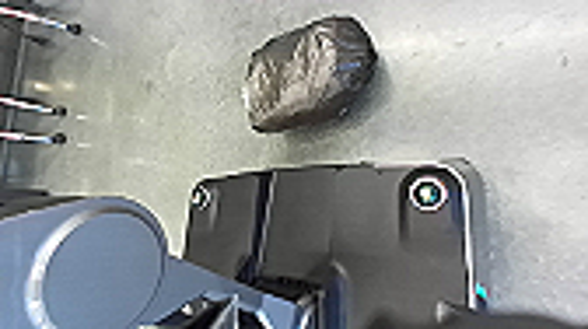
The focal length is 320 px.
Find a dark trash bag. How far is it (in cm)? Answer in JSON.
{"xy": [313, 64], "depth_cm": 75.8}
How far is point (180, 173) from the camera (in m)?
1.282
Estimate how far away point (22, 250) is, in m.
0.238
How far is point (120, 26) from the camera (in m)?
1.645
